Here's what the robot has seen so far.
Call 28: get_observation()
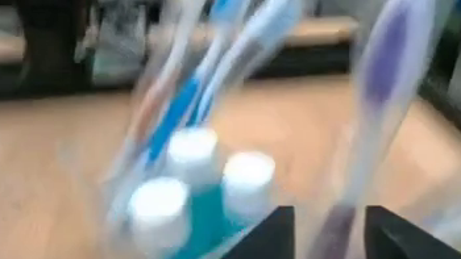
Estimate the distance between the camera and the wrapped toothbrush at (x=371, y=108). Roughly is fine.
4 inches
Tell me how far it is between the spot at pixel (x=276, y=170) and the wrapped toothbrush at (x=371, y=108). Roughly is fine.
10 inches
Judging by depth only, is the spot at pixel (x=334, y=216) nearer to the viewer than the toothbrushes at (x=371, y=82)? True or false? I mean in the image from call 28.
false
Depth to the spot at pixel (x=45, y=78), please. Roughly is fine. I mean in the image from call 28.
17 inches
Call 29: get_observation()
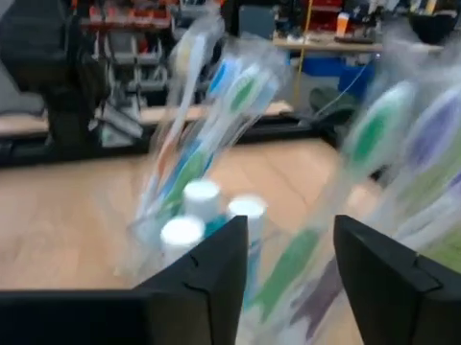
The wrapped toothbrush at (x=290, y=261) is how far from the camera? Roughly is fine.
6 inches
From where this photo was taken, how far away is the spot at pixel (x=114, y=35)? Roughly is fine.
71 inches
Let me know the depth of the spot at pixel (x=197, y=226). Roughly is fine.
7 inches
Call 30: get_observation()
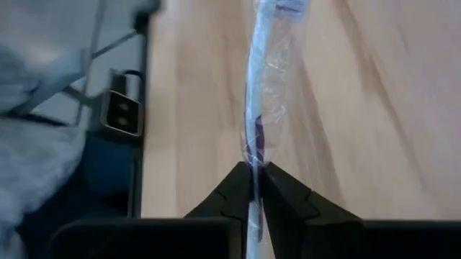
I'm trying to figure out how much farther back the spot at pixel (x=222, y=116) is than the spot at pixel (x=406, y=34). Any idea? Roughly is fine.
2 inches
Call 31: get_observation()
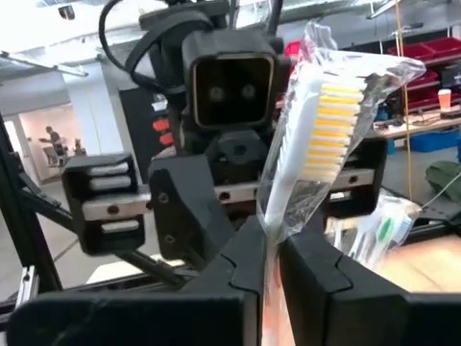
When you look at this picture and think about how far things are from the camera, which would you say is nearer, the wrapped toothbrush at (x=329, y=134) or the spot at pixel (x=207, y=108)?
the wrapped toothbrush at (x=329, y=134)
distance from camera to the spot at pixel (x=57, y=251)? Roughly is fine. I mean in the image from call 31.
124 inches
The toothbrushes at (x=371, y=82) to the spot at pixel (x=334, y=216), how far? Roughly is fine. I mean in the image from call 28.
2 inches
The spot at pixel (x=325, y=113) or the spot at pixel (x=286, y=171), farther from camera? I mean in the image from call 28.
the spot at pixel (x=325, y=113)
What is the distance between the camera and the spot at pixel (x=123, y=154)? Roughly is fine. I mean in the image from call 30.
10 inches
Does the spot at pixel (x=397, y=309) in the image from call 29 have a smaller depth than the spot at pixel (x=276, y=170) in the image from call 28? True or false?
true
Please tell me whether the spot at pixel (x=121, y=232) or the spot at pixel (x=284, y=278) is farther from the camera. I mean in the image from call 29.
the spot at pixel (x=121, y=232)
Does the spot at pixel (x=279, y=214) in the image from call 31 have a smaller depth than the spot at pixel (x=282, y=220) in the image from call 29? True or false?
true
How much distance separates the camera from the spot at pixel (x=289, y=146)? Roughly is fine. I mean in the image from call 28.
15 inches
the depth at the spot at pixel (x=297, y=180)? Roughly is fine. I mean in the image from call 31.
3 inches
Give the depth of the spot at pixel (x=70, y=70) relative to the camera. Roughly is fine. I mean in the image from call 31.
183 inches
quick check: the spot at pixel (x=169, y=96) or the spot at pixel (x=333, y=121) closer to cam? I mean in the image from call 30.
the spot at pixel (x=333, y=121)
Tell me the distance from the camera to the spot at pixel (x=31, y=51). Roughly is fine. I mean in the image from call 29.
13 inches
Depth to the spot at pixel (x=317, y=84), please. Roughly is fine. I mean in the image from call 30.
7 inches
